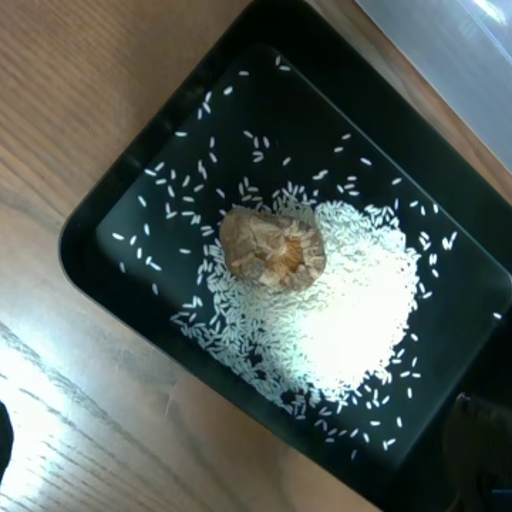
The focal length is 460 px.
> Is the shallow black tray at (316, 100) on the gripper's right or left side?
right
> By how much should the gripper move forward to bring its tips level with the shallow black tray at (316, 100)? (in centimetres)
22 cm
